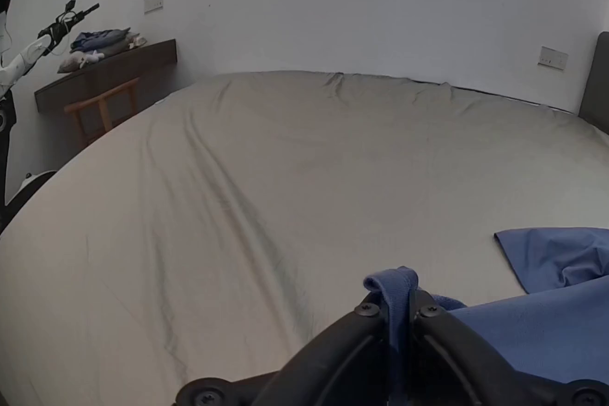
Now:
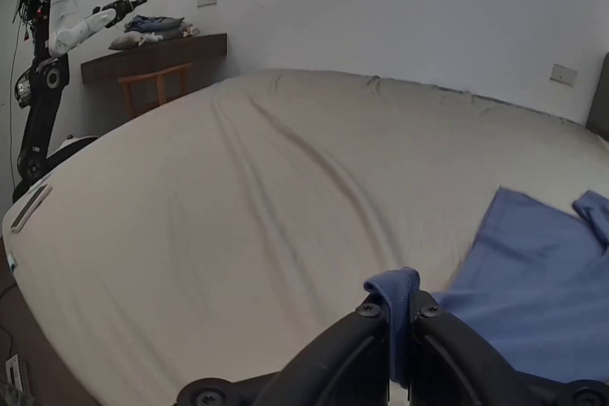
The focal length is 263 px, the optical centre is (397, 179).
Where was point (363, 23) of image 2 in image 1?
[320, 13]
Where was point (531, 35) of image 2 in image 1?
[516, 15]
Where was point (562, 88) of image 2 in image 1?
[551, 73]
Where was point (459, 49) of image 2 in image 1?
[433, 35]
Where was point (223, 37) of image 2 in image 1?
[172, 43]
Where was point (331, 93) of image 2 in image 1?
[279, 103]
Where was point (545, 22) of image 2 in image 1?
[532, 0]
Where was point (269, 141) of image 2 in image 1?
[183, 195]
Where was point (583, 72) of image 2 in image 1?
[575, 55]
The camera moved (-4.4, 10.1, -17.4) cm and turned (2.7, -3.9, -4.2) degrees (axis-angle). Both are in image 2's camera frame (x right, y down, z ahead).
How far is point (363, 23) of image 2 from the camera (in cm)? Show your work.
Same point in image 1: (320, 13)
Lens distortion: too large to triangulate
Depth by eye: about 122.7 cm
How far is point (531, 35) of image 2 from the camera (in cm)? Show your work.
Same point in image 1: (516, 15)
Lens distortion: too large to triangulate
Depth by eye: about 118.3 cm
